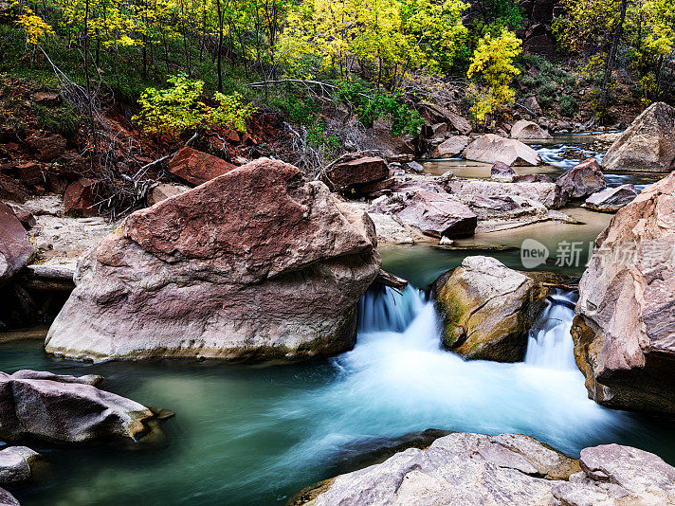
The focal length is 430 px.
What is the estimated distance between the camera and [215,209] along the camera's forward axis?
5.55 metres

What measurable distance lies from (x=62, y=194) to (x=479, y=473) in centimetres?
949

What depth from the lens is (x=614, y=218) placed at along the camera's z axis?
5.52m

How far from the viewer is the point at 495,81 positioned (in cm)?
2709

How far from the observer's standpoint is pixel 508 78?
27217 millimetres

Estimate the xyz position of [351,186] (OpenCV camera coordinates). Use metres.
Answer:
(0.40, -1.93, 12.53)

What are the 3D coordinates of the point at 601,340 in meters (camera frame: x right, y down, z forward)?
(3.10, 1.03, 5.01)

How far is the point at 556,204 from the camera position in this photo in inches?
485

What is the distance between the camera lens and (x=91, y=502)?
347 centimetres

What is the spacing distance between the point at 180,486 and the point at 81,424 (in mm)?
1131

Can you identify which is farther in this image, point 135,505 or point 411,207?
point 411,207

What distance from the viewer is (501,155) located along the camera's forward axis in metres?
19.0

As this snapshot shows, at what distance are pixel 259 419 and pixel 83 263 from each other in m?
3.27

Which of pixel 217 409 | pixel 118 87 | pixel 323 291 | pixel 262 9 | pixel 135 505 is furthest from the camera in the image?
pixel 262 9

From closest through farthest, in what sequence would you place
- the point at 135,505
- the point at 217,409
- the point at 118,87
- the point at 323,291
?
the point at 135,505
the point at 217,409
the point at 323,291
the point at 118,87

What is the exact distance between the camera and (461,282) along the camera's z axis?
256 inches

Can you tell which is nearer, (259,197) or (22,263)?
(259,197)

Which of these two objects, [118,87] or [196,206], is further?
[118,87]

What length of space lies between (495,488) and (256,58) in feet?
56.9

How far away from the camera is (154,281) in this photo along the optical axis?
5.75 meters

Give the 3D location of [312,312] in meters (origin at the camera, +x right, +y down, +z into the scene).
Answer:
(-0.34, 0.80, 5.91)

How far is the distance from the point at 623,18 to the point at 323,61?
1016 inches

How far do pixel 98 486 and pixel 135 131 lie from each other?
940cm
